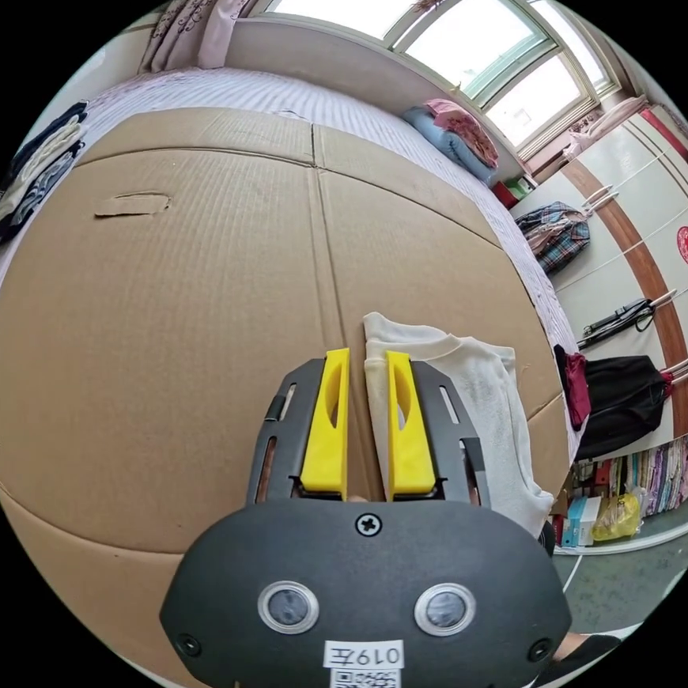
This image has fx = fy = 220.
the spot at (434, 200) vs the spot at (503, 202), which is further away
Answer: The spot at (503, 202).
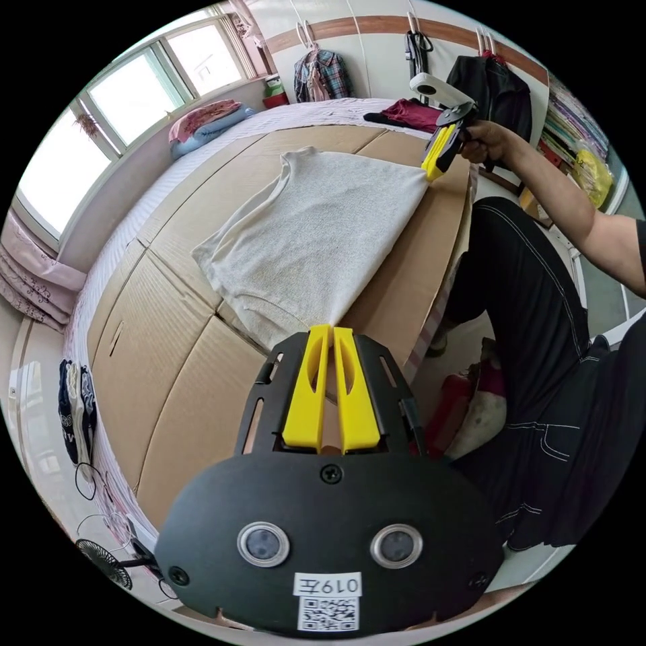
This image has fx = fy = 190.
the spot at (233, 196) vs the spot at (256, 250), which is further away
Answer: The spot at (233, 196).
